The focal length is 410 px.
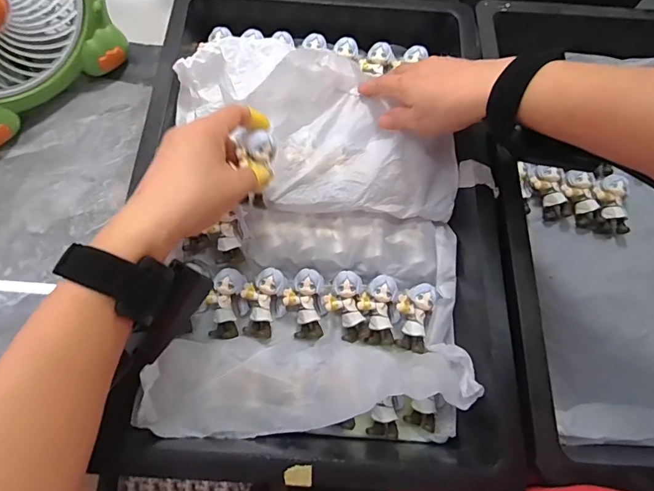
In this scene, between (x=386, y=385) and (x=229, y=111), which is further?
(x=386, y=385)

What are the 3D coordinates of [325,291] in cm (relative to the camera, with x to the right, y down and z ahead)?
(-0.2, 4.4, 41.0)

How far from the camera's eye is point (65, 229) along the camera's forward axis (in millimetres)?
423

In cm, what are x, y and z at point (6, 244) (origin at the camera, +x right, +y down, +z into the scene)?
(-32.9, -0.1, 41.4)

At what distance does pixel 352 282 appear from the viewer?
391 millimetres

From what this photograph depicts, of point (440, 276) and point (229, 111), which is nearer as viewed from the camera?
point (229, 111)

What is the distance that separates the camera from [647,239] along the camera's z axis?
0.445m

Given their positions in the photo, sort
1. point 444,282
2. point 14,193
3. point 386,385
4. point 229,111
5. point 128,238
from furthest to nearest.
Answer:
point 14,193 > point 444,282 > point 386,385 > point 229,111 > point 128,238

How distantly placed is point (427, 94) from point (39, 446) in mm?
344

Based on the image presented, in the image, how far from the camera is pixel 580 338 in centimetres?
40.9

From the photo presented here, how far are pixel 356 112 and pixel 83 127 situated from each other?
31.2cm

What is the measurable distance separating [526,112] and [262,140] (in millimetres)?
197

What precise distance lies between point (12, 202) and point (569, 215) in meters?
0.596

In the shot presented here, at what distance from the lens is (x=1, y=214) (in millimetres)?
427

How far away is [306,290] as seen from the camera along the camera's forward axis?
389 mm

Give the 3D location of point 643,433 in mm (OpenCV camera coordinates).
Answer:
(260, 153, 362)

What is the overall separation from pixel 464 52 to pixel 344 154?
0.546 feet

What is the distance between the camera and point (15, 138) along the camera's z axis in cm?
45.5

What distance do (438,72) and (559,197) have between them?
209 mm

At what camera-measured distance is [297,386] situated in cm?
35.7

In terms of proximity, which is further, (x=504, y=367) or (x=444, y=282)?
(x=444, y=282)

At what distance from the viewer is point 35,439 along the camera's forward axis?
21.8cm

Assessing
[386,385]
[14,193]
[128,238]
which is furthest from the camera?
[14,193]
